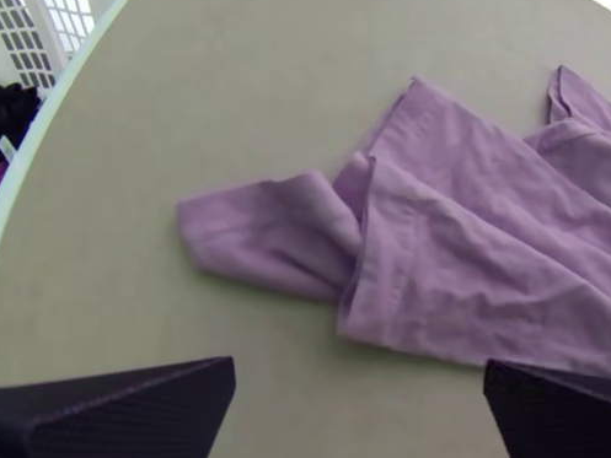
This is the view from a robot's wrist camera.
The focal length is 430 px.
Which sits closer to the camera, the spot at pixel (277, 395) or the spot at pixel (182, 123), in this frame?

The spot at pixel (277, 395).

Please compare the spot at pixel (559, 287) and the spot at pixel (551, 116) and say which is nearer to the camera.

The spot at pixel (559, 287).

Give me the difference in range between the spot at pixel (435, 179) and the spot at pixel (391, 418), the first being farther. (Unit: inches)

1.2 inches.

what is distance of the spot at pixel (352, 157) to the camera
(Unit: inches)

8.5 inches.

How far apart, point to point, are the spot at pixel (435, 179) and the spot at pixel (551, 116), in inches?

4.4 inches.

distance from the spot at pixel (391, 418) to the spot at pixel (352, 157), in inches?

5.3 inches.

